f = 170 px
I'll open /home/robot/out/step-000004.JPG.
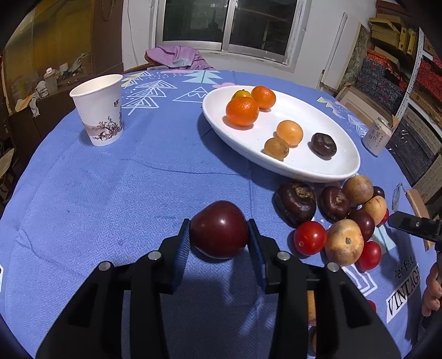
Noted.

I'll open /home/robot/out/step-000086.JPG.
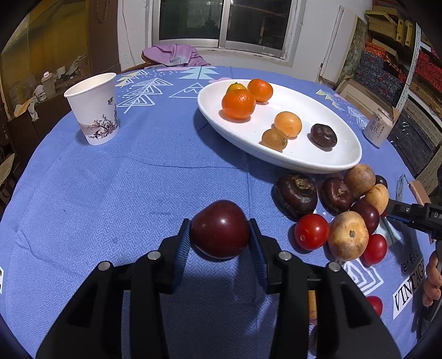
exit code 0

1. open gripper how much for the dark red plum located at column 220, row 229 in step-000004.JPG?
The dark red plum located at column 220, row 229 in step-000004.JPG is approximately 38 millimetres in width.
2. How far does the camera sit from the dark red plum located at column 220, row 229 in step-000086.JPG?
The depth of the dark red plum located at column 220, row 229 in step-000086.JPG is 97 millimetres.
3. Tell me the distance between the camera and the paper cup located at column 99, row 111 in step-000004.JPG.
The range from the camera to the paper cup located at column 99, row 111 in step-000004.JPG is 151 millimetres.
